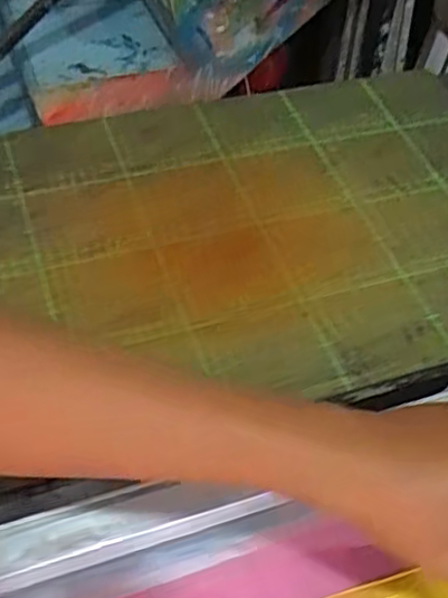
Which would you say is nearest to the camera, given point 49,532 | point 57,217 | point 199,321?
point 49,532

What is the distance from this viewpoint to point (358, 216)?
0.708 metres

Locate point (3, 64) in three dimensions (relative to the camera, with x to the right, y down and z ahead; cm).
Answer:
(-43.8, -46.8, 151.3)

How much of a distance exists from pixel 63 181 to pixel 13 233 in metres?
0.074

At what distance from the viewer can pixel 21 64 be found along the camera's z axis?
1498mm

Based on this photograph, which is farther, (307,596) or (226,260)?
(226,260)

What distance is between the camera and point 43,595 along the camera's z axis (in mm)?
472

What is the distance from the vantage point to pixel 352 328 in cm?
61.7

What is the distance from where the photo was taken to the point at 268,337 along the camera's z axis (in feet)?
1.983

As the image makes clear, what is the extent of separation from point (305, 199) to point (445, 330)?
0.188 meters

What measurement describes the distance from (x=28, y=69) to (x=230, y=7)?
0.425 meters

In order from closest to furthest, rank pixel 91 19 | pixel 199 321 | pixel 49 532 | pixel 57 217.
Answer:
pixel 49 532, pixel 199 321, pixel 57 217, pixel 91 19

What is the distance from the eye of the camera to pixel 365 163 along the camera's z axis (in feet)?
2.482

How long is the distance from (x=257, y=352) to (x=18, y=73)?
3.803 feet

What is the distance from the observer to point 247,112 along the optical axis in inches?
30.97

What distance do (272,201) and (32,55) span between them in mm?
961

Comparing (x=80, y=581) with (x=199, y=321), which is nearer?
(x=80, y=581)

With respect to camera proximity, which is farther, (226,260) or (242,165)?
(242,165)

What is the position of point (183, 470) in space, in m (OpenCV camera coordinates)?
(-0.018, 0.079, 0.342)

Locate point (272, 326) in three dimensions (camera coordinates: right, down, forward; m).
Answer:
(0.040, 0.023, 0.613)

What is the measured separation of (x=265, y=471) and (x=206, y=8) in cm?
128.5

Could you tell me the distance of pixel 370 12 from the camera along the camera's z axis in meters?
1.632

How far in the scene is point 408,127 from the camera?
79.7 cm
